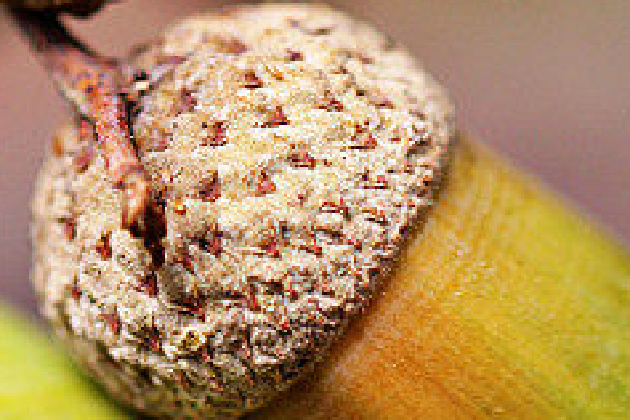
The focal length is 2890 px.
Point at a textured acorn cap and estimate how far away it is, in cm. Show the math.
Pixel: (237, 208)
Edge pixels: (94, 373), (386, 38)
Apparent size = √((386 − 94)² + (373 − 38)²) = 444 px
True size ≈ 1.4 cm
Depth = focal length × true size ÷ apparent size = 2890 × 1.4 ÷ 444 = 9.1 cm
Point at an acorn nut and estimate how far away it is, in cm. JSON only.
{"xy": [463, 394], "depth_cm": 8.9}
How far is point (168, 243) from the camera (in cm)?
8.9
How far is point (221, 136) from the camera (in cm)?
9.0
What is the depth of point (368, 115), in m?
0.091
